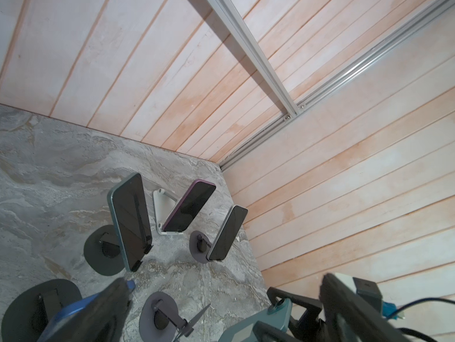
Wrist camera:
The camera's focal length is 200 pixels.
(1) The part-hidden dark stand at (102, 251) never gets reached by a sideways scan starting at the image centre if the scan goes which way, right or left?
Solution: Right.
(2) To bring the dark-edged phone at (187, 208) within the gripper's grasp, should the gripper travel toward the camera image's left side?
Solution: Yes.
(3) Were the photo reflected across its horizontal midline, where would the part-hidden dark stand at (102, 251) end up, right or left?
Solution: Left.
